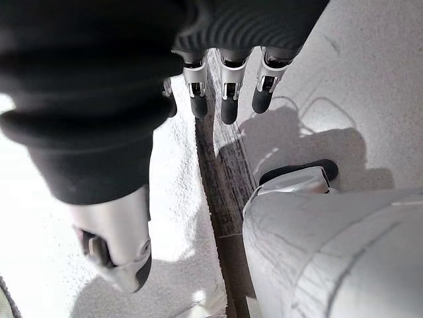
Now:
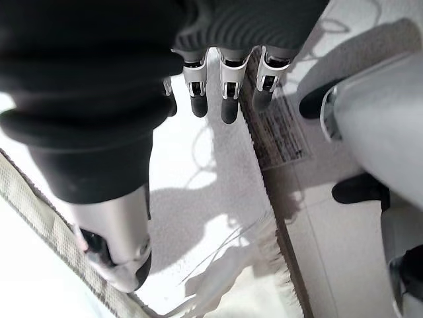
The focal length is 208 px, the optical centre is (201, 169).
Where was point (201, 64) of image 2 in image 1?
on the gripper
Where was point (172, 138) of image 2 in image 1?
hidden
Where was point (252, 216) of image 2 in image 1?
[202, 290]
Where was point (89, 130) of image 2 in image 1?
on the gripper
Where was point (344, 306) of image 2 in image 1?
out of view
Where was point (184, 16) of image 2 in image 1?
on the gripper
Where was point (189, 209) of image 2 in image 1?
hidden
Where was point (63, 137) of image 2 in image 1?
on the gripper
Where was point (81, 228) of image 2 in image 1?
on the gripper
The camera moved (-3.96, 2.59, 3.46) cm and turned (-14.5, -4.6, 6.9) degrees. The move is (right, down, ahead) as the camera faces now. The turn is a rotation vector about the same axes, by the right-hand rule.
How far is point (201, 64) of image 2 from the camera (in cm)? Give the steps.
Match in image 1: it moves with the camera, so can't triangulate
Depth ≈ 13.9 cm
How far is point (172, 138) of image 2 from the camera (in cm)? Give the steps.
Match in image 1: hidden, so can't triangulate
Depth ≈ 32.1 cm
